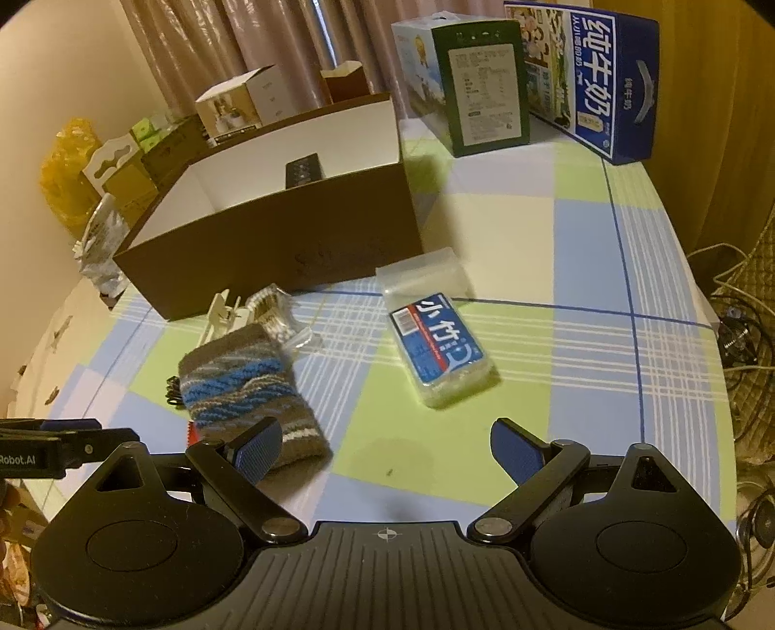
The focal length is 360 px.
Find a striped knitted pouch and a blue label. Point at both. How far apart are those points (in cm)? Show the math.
Striped knitted pouch: pixel (242, 387), depth: about 28.1 cm
Blue label: pixel (438, 346), depth: about 26.5 cm
Gap across the image: about 16.1 cm
Depth gap = 28.1 - 26.5 = 1.6 cm
Straight-line distance = sqrt(gap across the image^2 + depth gap^2) = sqrt(16.1^2 + 1.6^2) = 16.2 cm
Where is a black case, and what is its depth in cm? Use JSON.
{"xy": [303, 169], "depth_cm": 39.1}
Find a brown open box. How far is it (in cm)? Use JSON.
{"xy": [271, 242], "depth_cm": 32.9}
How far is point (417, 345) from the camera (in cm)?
27.1
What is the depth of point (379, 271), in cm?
33.3
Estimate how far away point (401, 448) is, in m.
0.255
